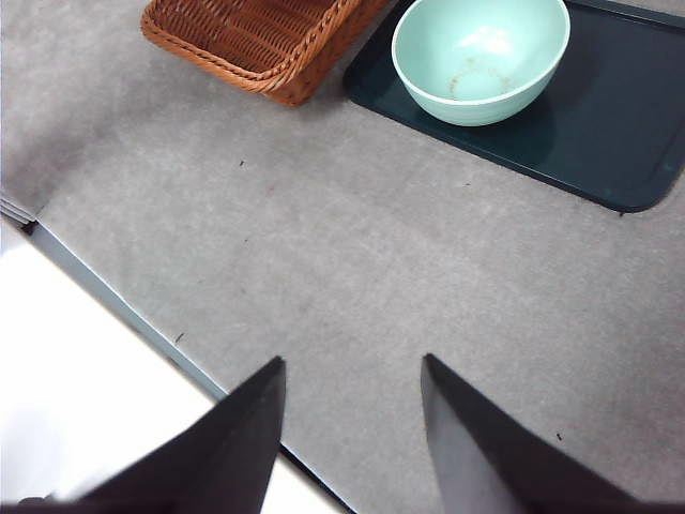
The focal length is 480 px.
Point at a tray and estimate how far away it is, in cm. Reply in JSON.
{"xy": [609, 118], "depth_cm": 34.8}
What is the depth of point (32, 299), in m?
0.428
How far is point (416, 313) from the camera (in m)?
0.333
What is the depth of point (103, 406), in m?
0.367
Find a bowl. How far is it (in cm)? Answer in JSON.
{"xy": [481, 59], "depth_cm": 39.0}
